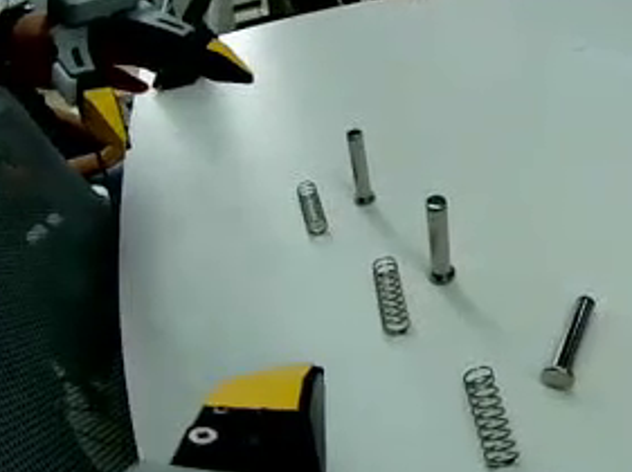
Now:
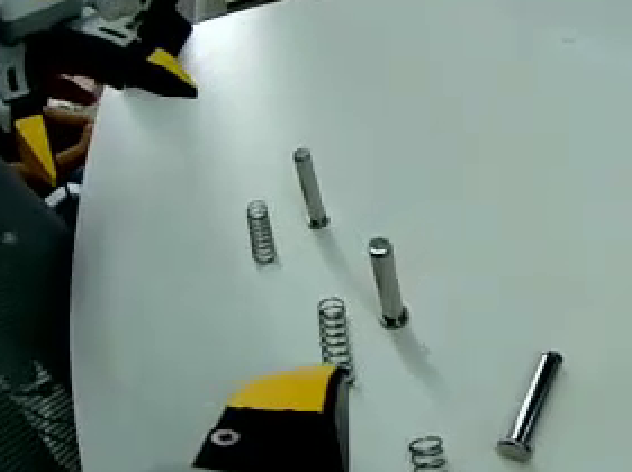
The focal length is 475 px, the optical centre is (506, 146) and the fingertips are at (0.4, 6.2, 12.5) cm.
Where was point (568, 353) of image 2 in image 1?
[599, 300]
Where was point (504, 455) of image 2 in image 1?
[549, 383]
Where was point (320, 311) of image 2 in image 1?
[374, 269]
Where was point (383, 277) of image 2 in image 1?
[437, 233]
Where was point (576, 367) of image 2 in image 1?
[608, 313]
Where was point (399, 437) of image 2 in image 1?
[453, 370]
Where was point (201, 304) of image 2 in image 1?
[255, 271]
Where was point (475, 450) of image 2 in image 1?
[523, 379]
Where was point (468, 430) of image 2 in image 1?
[515, 363]
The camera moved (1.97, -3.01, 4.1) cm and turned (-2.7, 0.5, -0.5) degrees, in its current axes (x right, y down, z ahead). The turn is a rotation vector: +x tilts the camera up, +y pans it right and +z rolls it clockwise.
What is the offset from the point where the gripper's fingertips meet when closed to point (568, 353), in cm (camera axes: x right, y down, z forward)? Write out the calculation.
Same point in image 1: (599, 300)
Lens distortion: too large to triangulate
Depth ≈ 23.5 cm
Right of the camera ≈ 3.3 cm
Down from the camera ≈ 11.1 cm
Offset = (right, down, depth) − fingertips = (3.3, 11.1, 23.5) − (0.4, 6.2, 12.5) = (2.9, 4.9, 11.0) cm
Between the fingers? no
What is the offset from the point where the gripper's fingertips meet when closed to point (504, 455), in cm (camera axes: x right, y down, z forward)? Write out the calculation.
Same point in image 1: (549, 383)
Lens distortion: too large to triangulate
Depth ≈ 18.5 cm
Right of the camera ≈ -0.1 cm
Down from the camera ≈ 14.2 cm
Offset = (right, down, depth) − fingertips = (-0.1, 14.2, 18.5) − (0.4, 6.2, 12.5) = (-0.5, 8.0, 6.0) cm
Between the fingers? no
